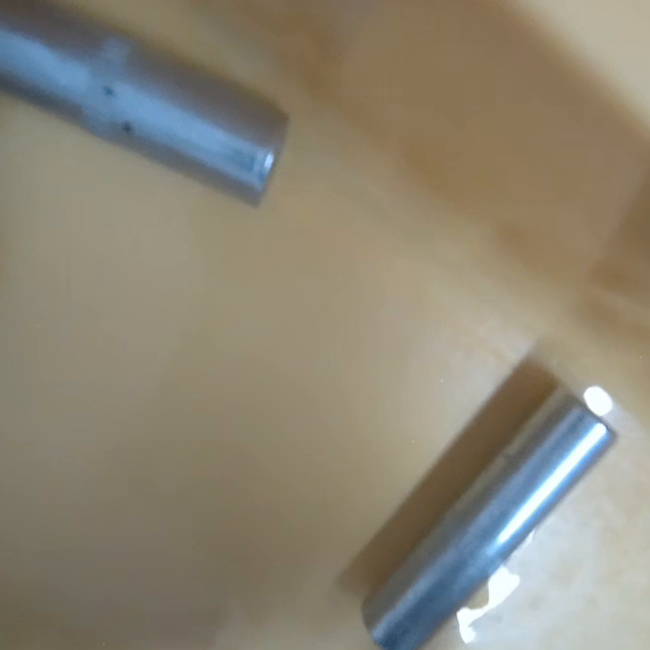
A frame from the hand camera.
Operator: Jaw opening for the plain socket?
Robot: The plain socket: about 0.5 inches.
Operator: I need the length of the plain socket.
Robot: 2.0 inches or so.
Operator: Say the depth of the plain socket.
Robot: Close to 4.1 inches.
